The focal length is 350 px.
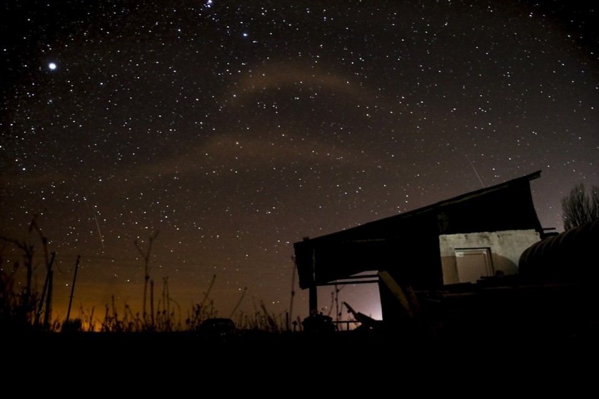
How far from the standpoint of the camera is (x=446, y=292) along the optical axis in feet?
14.8

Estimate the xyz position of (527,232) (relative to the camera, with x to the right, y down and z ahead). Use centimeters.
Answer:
(801, 117, 1221)

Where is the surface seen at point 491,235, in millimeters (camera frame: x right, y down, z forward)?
(6742, 1279, 12180)

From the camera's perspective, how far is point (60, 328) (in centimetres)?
469

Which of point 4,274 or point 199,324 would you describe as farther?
point 199,324

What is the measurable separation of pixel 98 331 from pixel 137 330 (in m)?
0.54

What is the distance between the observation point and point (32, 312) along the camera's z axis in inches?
141

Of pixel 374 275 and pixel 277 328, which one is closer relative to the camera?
pixel 277 328

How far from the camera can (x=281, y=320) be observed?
6.14 metres

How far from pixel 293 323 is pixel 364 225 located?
7.34 metres

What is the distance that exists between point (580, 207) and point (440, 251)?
88.6ft

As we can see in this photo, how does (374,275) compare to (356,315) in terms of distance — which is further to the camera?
(374,275)

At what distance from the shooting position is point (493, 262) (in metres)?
11.9

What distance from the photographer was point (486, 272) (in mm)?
11977

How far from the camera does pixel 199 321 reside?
20.0ft

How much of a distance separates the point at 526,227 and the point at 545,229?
4.18 feet

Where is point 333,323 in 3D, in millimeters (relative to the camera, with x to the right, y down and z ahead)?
(1177, 4307, 12031)

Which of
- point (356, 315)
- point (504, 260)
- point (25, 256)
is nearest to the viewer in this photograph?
point (25, 256)

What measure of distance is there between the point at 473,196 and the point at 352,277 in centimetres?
554

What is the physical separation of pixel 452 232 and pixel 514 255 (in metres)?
2.16

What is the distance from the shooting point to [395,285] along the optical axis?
166 inches

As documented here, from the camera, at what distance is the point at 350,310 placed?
5.41 meters

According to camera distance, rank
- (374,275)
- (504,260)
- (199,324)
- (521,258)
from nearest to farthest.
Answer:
(199,324), (521,258), (504,260), (374,275)
